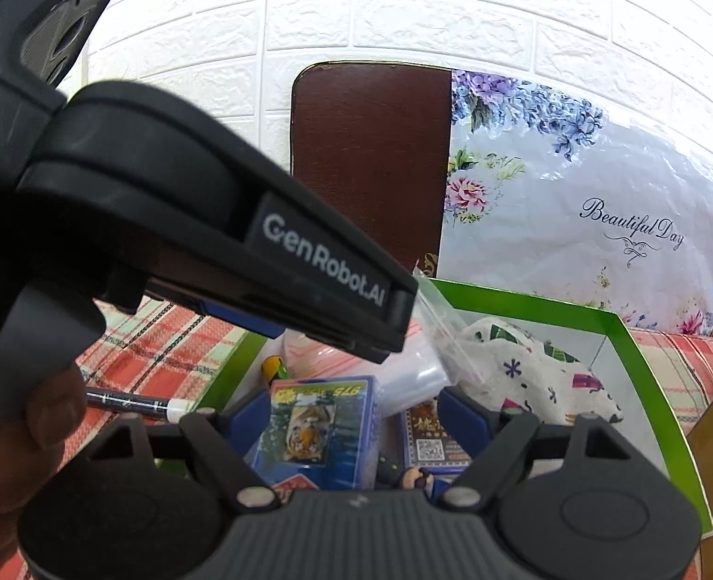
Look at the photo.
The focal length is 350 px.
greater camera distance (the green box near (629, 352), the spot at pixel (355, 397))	the green box near (629, 352)
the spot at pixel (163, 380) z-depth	24.6 cm
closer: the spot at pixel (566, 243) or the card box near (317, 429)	the card box near (317, 429)
